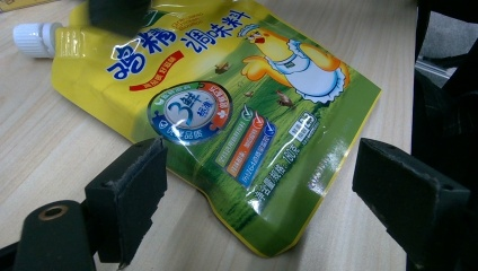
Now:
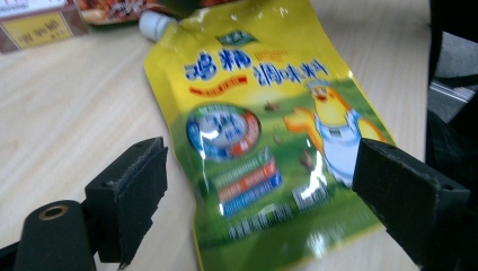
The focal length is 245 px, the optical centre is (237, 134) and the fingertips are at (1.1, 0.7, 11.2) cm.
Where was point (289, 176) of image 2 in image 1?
[278, 120]
